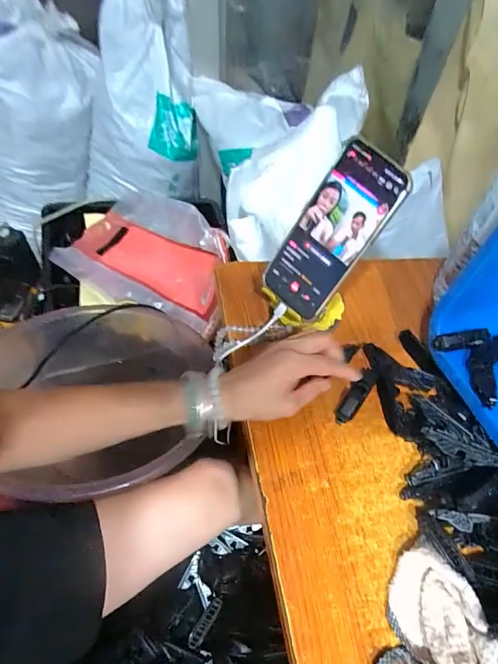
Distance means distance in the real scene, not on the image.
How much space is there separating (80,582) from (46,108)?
1031 millimetres

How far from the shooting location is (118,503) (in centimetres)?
44.9

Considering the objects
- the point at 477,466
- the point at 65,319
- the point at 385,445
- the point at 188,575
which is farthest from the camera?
the point at 65,319

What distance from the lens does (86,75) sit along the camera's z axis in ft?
3.755

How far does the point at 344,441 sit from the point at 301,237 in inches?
8.78

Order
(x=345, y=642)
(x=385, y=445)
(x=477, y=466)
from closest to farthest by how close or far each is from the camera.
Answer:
(x=345, y=642), (x=477, y=466), (x=385, y=445)

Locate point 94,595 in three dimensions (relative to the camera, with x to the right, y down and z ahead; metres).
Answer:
(-0.178, 0.305, 0.406)

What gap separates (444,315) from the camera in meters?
0.392

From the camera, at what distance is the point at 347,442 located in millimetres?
379

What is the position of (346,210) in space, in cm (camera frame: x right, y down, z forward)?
(10.4, -11.5, 42.4)

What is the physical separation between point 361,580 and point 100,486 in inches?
13.16

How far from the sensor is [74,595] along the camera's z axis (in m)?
0.401

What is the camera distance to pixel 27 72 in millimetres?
1070

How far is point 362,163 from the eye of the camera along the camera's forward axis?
418 millimetres

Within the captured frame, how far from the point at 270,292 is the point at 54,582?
40.6 centimetres

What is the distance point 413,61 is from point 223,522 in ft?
4.356

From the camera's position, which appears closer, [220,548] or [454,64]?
[220,548]

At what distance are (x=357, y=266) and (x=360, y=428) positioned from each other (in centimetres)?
25.9

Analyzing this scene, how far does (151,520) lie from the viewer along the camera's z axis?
1.453 ft

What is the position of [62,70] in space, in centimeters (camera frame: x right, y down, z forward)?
(-39.5, -54.4, 109.7)

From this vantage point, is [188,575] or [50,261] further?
[50,261]

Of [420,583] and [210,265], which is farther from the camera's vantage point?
[210,265]

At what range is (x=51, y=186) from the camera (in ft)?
3.901
